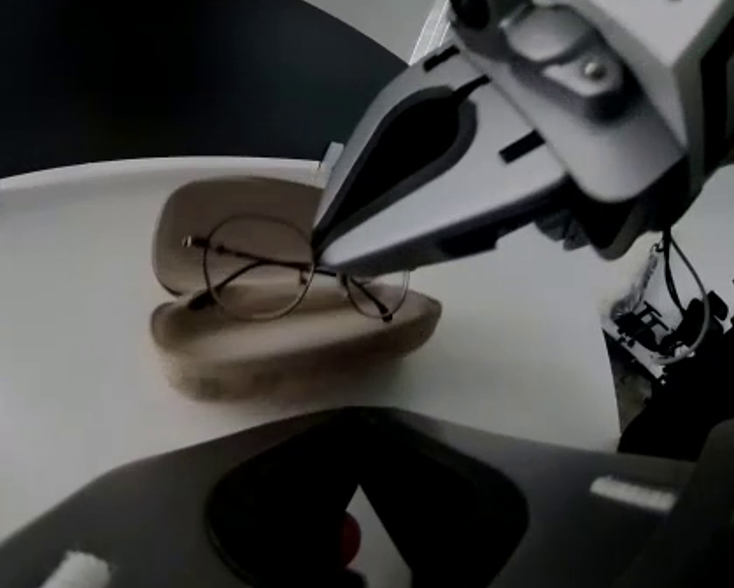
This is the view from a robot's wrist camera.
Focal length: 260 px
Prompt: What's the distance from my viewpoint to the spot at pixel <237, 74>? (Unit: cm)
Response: 27.3 cm

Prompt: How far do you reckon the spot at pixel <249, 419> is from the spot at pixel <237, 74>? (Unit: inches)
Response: 16.2 in

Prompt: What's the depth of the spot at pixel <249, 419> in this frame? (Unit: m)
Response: 0.125 m

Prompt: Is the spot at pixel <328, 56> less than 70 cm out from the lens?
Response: yes

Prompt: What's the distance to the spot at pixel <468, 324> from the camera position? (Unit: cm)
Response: 26.1 cm

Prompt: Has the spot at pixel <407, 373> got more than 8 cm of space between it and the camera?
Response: yes

